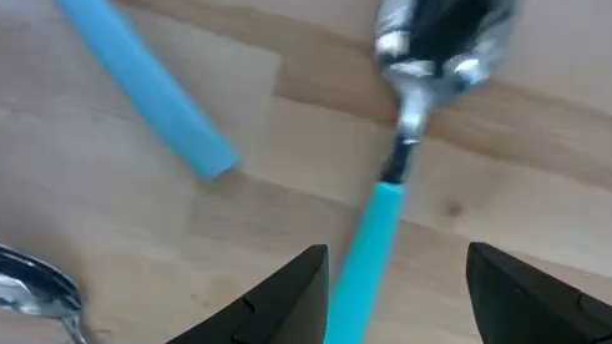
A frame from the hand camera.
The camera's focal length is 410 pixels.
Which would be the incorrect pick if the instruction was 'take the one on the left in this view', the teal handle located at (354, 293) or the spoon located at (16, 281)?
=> The teal handle
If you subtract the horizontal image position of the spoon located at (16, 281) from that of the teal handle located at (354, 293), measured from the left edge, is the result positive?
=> Yes
